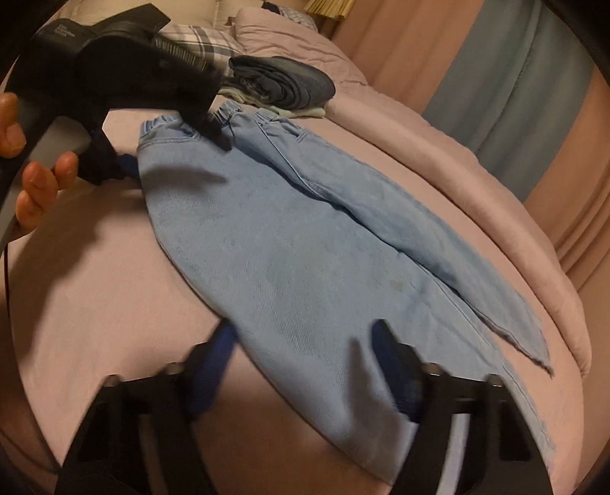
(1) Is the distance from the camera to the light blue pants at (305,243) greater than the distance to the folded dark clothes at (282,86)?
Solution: No.
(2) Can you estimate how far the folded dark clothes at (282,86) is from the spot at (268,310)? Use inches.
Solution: Best guess: 17.7 inches.
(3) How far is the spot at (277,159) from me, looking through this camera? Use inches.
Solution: 8.9 inches from the camera.
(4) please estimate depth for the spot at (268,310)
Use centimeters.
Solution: 13.0 centimeters.
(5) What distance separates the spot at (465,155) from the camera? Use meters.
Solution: Looks like 0.779 meters.
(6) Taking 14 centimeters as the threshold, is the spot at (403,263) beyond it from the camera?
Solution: Yes.
